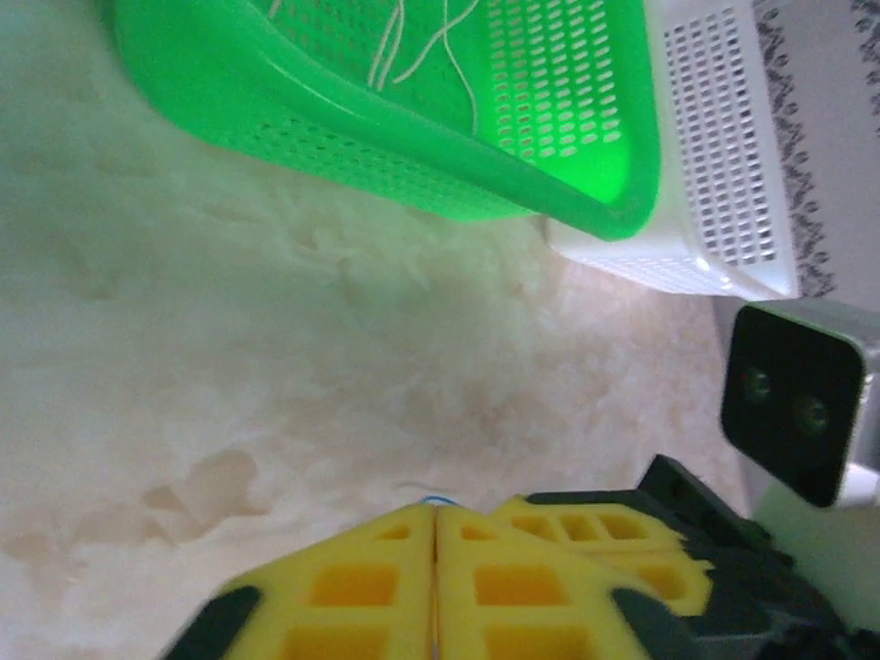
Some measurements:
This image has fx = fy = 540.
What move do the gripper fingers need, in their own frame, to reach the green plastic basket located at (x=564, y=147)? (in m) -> 0.071 metres right; 0.034 metres up; 0.244 metres forward
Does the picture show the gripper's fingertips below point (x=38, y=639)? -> no
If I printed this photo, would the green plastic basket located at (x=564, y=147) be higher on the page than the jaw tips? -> yes
